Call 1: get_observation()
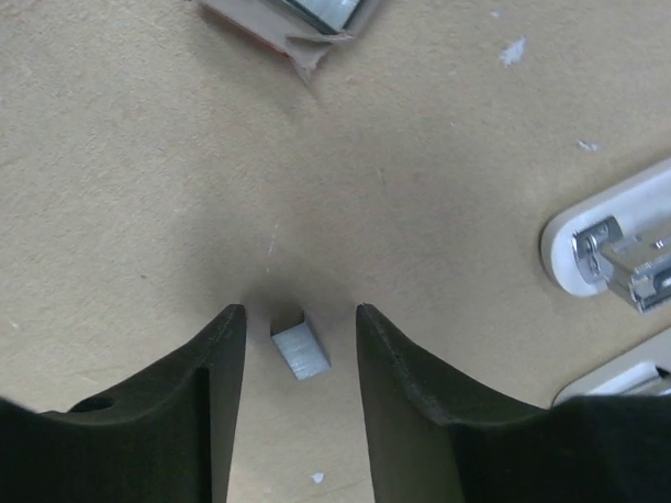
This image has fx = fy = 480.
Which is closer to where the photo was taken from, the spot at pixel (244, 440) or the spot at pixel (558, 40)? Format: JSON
{"result": "spot at pixel (558, 40)"}
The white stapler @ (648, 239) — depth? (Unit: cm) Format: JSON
{"result_cm": 13.7}
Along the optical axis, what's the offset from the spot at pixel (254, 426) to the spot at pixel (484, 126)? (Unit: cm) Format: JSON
{"result_cm": -3.8}
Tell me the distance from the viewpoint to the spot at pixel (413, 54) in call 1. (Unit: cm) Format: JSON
{"result_cm": 12.7}
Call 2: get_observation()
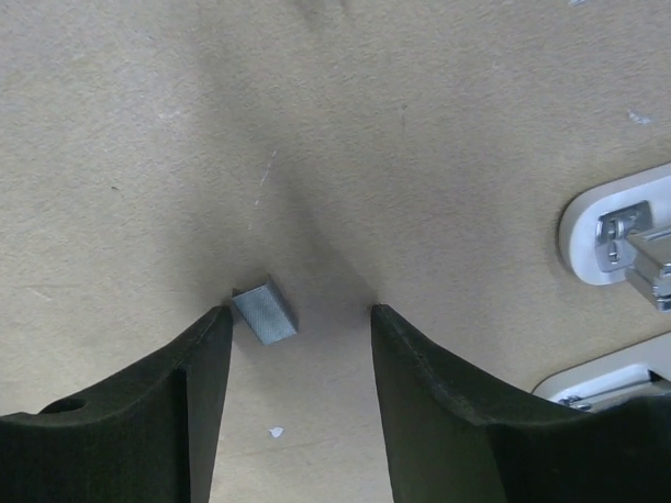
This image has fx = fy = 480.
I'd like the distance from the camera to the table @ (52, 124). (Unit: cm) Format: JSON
{"result_cm": 11.6}
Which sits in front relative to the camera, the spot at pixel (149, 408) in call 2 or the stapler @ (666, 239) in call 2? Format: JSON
{"result": "spot at pixel (149, 408) in call 2"}
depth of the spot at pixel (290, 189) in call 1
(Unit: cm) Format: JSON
{"result_cm": 13.8}
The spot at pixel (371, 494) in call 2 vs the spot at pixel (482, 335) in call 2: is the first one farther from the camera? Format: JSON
{"result": true}
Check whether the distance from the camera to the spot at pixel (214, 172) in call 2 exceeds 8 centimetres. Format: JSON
{"result": true}
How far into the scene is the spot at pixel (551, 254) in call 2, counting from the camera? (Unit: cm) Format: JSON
{"result_cm": 14.6}
